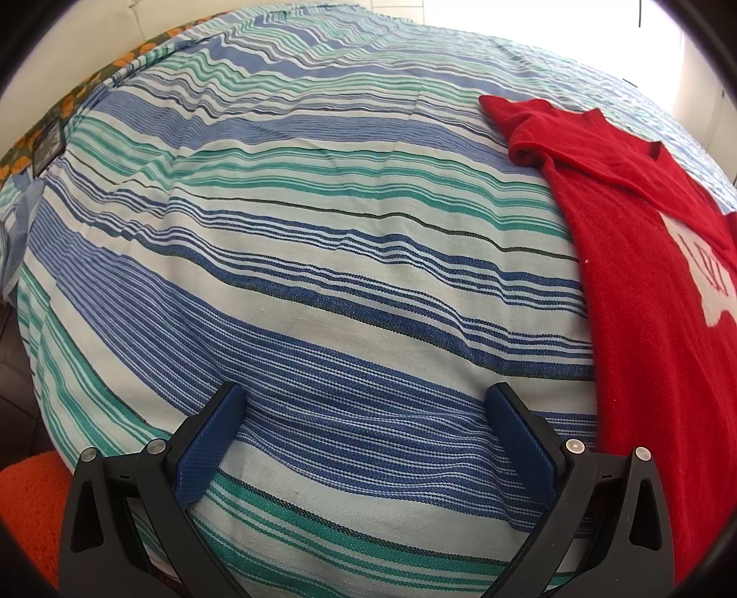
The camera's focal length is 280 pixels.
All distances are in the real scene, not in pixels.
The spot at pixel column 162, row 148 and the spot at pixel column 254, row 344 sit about 30 centimetres from each other.
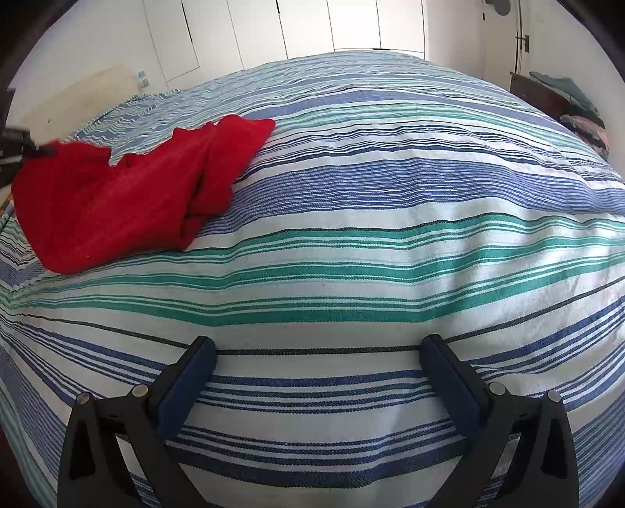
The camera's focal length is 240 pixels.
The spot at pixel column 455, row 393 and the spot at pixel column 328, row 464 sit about 5 centimetres from each other.
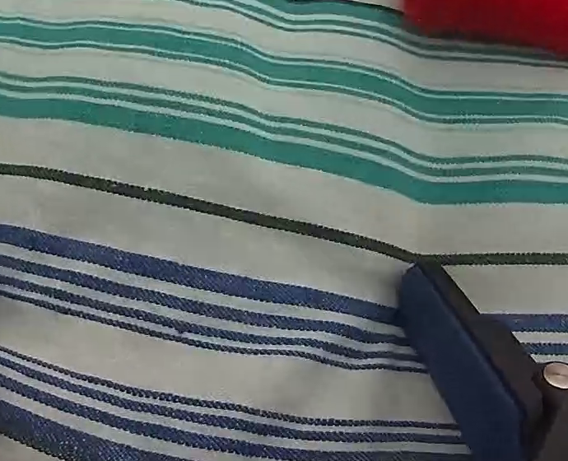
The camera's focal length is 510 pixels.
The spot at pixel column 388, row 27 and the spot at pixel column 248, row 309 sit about 8 centimetres from each other.
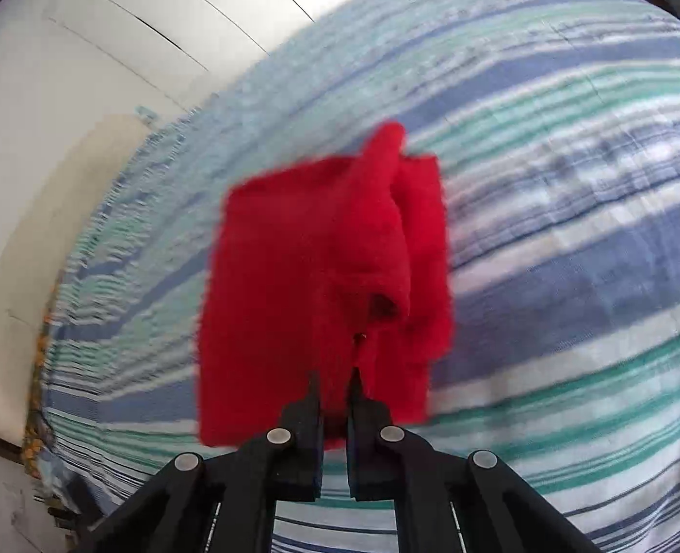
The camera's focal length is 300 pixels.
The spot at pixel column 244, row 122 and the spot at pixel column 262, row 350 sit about 62 centimetres from each other.
